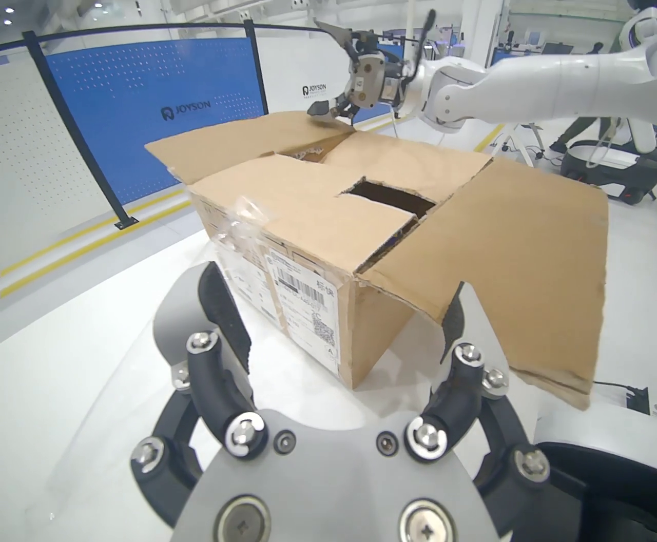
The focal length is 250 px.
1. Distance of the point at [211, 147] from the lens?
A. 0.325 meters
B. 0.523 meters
A.
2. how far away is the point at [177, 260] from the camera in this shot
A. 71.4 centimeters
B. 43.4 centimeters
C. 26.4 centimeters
B.
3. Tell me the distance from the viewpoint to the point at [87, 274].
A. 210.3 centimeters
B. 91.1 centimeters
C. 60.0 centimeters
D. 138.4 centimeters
D.
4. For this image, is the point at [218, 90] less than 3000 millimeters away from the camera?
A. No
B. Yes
B.
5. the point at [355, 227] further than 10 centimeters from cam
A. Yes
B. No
A.
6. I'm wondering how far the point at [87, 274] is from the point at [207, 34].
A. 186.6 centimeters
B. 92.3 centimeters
A.
